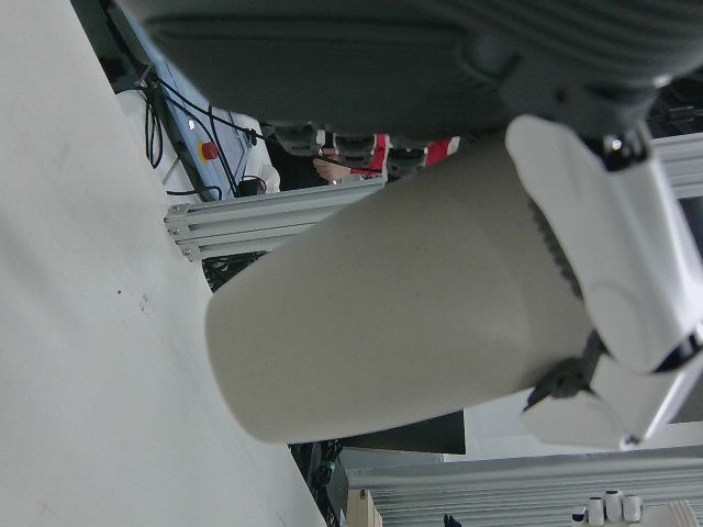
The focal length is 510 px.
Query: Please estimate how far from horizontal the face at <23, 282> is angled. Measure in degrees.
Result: 0
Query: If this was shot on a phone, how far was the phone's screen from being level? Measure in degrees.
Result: 81
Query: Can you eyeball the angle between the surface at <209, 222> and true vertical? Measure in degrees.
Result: 1
